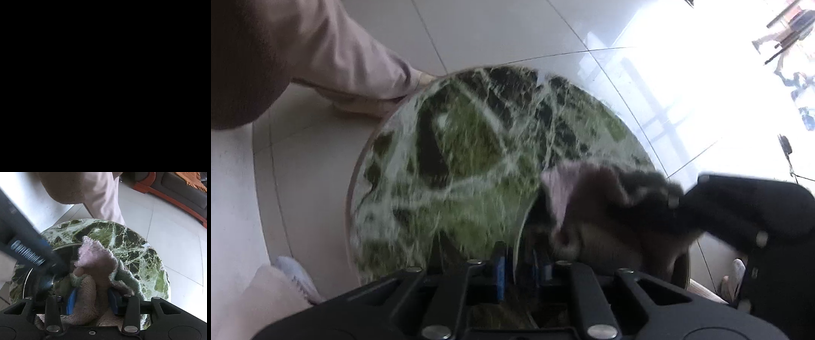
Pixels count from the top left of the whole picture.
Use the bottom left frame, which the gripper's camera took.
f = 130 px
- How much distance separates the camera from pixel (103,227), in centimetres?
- Approx. 27.3 centimetres.
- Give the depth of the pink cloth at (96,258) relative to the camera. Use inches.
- Approx. 6.0 inches.
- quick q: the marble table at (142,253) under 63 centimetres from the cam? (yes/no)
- Yes.
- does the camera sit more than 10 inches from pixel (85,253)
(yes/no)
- No.
